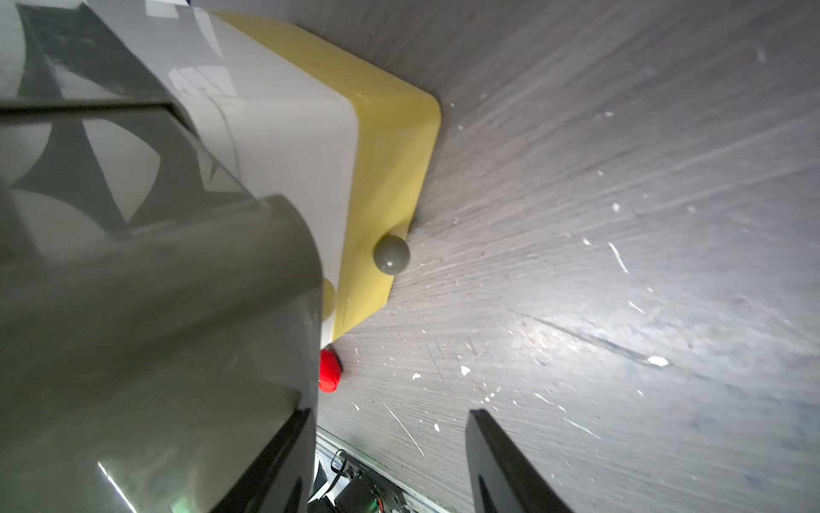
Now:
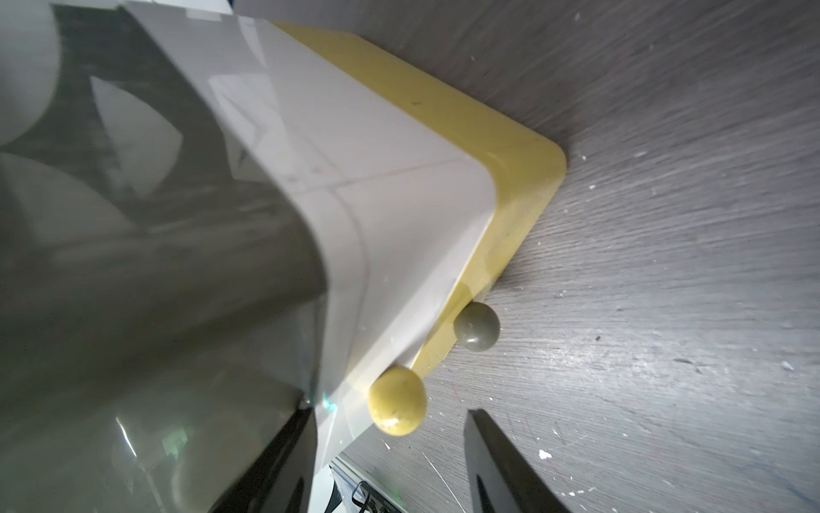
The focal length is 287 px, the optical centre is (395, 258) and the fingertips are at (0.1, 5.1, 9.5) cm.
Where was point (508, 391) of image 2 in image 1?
[434, 320]
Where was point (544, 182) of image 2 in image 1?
[417, 123]
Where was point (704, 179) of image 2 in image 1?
[521, 109]
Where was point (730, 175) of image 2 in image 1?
[534, 103]
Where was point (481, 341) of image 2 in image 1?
[394, 264]
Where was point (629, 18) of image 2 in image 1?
out of view
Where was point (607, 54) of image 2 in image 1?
[454, 21]
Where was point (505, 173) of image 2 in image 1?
[367, 107]
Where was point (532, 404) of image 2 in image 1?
[451, 326]
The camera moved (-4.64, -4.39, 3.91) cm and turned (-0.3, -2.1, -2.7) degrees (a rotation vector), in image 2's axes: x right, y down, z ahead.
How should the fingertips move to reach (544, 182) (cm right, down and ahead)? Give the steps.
In image 1: (417, 123)
Lens distortion: small
With the camera's turn undone = (417, 123) rotated by (0.3, 2.1, 2.7) degrees = (434, 122)
Disparity in x = 434 - 544 = -110 px
Pixels from centre = 434 - 395 = 39 px
Depth = (focal length * move right - pixels from centre * move ahead) / disparity = (287 * (-4.64) - 39 * 3.91) / (-110) = (-1331.68 - 152.49) / (-110) = -1484.17 / (-110) = 13.5 cm
Right of the camera ≈ 7.0 cm
Down from the camera ≈ -3.3 cm
From the fingertips = (right, down, depth) - fingertips = (7.0, -3.3, 13.5) - (0.1, 5.1, 9.5) = (6.9, -8.4, 4.0) cm
Between the fingers? no
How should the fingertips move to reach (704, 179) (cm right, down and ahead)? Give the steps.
In image 1: (521, 109)
Lens distortion: small
With the camera's turn undone = (521, 109) rotated by (0.3, 2.1, 2.7) degrees = (541, 111)
Disparity in x = 541 - 704 = -163 px
Pixels from centre = 541 - 395 = 146 px
Depth = (focal length * move right - pixels from centre * move ahead) / disparity = (287 * (-4.64) - 146 * 3.91) / (-163) = (-1331.68 - 570.86) / (-163) = -1902.54 / (-163) = 11.7 cm
Right of the camera ≈ 12.7 cm
Down from the camera ≈ -3.0 cm
From the fingertips = (right, down, depth) - fingertips = (12.7, -3.0, 11.7) - (0.1, 5.1, 9.5) = (12.6, -8.1, 2.2) cm
Between the fingers? no
